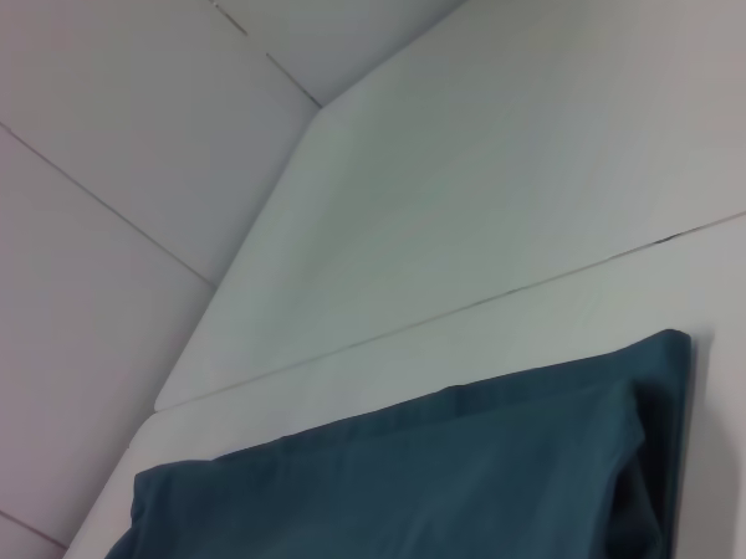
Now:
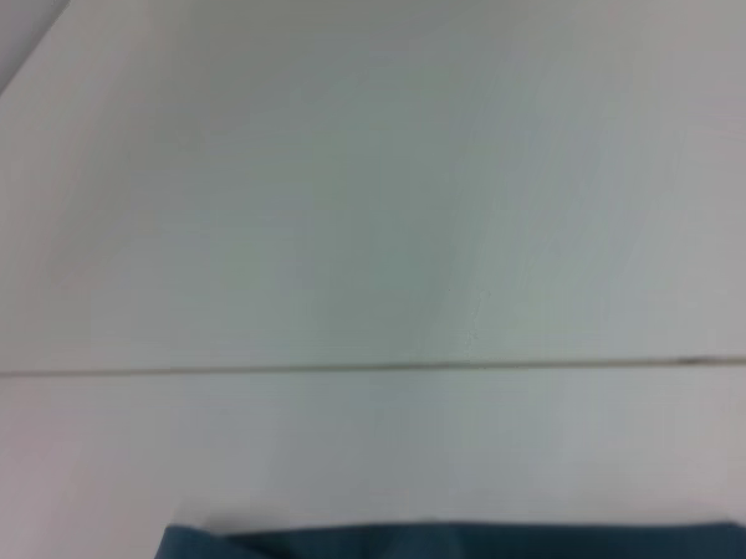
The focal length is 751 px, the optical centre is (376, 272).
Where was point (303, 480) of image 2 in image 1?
[419, 384]
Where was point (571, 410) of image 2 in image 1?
[576, 295]
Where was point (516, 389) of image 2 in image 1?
[545, 293]
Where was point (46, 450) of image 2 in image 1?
[281, 412]
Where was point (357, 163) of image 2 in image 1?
[464, 183]
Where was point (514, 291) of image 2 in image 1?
[551, 232]
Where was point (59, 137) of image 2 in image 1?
[291, 228]
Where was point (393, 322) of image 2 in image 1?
[477, 276]
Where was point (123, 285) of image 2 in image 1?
[325, 305]
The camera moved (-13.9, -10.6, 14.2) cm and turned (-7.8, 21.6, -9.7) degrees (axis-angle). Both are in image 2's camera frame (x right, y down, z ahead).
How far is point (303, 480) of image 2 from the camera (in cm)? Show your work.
Match in image 1: (419, 384)
Lens distortion: small
With the camera's turn undone = (419, 384) rotated by (7.8, -21.6, 9.7) degrees = (117, 264)
Disparity in y = 264 − 480 = -216 px
Pixels from centre = 264 − 272 = -8 px
Depth = (focal length × move down − pixels from centre × move ahead) / disparity = (751 × (-10.6) − (-8) × 14.2) / (-216) = (-7960.6 − (-113.6)) / (-216) = -7847 / (-216) = 36.3 cm
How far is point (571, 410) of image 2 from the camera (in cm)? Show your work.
Match in image 1: (576, 295)
Lens distortion: small
With the camera's turn undone = (576, 295) rotated by (7.8, -21.6, 9.7) degrees = (291, 201)
Disparity in x = 291 − 571 = -280 px
Pixels from centre = 291 − 376 = -85 px
Depth = (focal length × move right − pixels from centre × move ahead) / disparity = (751 × (-13.9) − (-85) × 14.2) / (-280) = (-10438.9 − (-1207)) / (-280) = -9231.9 / (-280) = 33.0 cm
